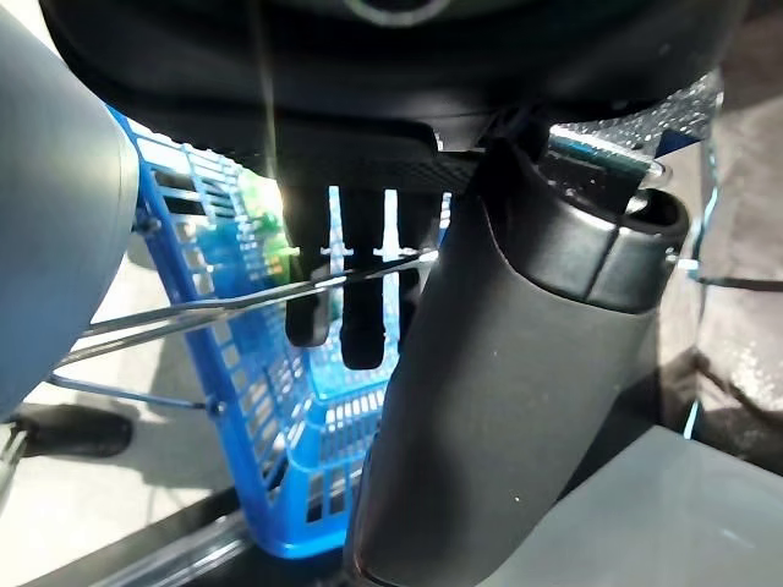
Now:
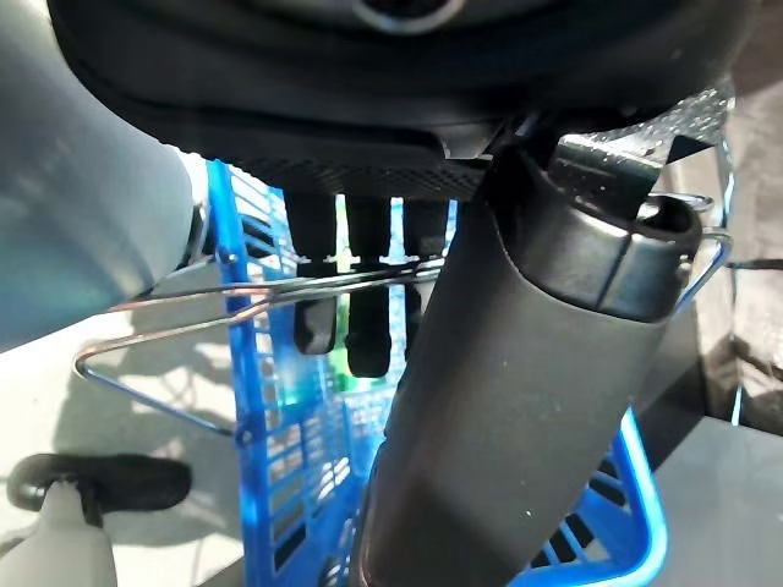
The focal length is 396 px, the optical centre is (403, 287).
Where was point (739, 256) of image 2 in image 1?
[710, 272]
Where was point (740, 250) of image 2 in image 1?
[712, 266]
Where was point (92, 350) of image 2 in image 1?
hidden
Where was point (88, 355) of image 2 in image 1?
hidden
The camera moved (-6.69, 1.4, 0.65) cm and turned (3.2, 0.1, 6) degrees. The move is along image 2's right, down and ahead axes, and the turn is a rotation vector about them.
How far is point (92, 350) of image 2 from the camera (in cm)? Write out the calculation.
Same point in image 1: hidden, so can't triangulate
Estimated depth ≈ 42.5 cm
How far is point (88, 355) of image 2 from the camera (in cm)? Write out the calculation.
Same point in image 1: hidden, so can't triangulate
Estimated depth ≈ 42.7 cm
